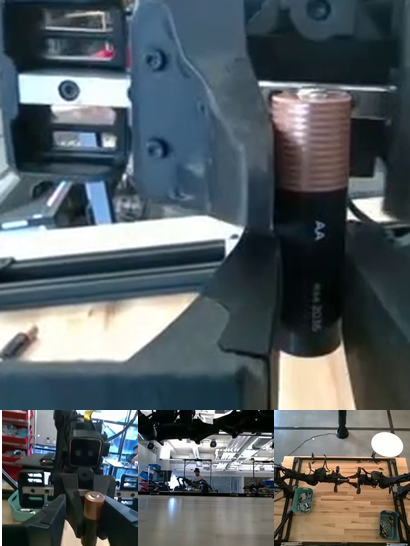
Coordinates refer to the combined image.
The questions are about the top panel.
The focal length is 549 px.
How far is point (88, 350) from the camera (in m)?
0.477
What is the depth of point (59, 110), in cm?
17.1
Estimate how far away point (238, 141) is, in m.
0.093
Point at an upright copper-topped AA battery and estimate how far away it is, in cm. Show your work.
Pixel: (311, 228)
Endpoints: (310, 95), (310, 357)
Apparent size = 357 − 95 = 262 px
Real size ≈ 4.6 cm
Distance = focal length × real size ÷ apparent size = 549 × 4.6 ÷ 262 = 9.6 cm
